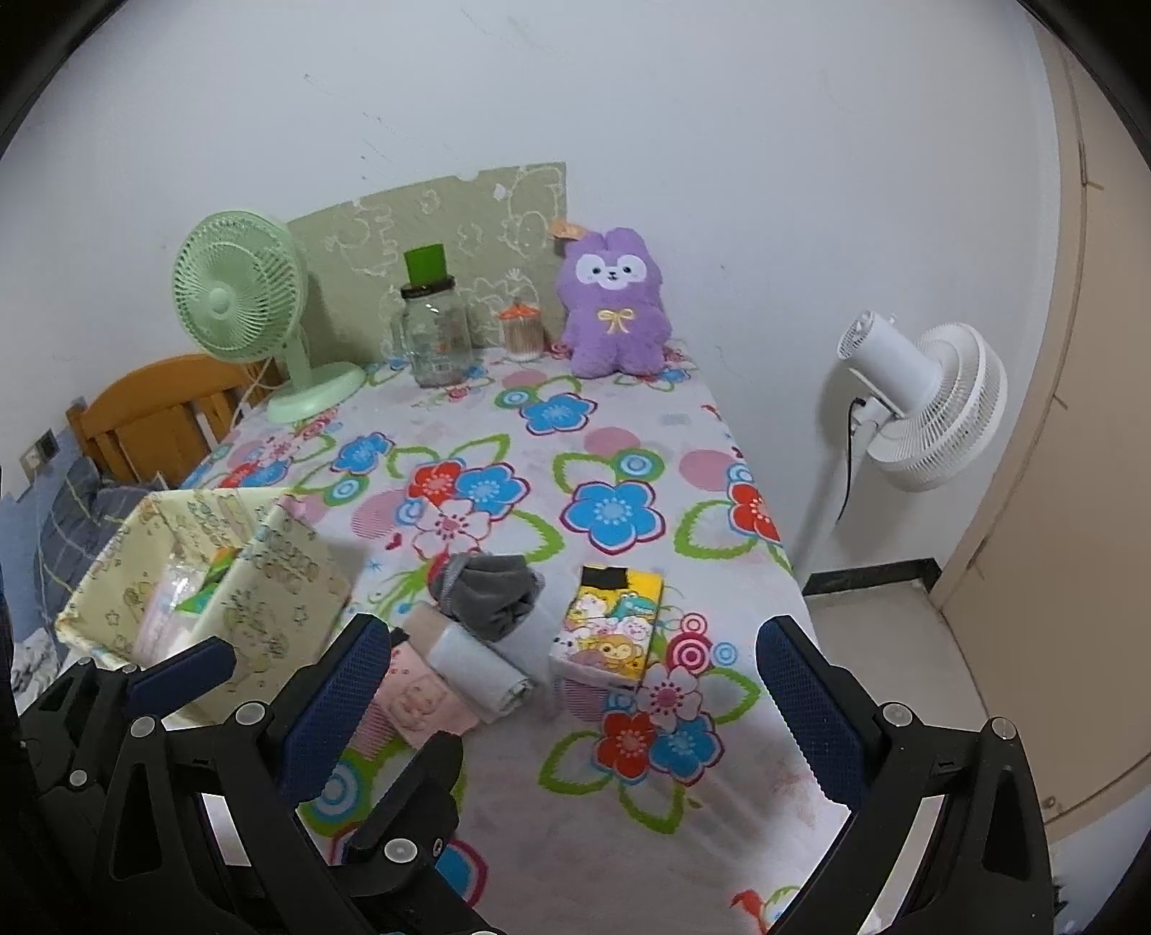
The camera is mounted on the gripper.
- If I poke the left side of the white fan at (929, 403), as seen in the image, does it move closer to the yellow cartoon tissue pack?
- no
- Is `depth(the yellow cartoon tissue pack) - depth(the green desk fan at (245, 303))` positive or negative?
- negative
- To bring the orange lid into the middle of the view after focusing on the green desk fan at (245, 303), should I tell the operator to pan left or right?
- right
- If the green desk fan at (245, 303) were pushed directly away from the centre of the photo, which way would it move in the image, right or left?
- left
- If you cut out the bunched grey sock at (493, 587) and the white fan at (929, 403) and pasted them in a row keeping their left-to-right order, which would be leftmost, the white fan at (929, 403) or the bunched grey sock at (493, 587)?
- the bunched grey sock
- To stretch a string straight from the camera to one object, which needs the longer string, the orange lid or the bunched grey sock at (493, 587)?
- the orange lid
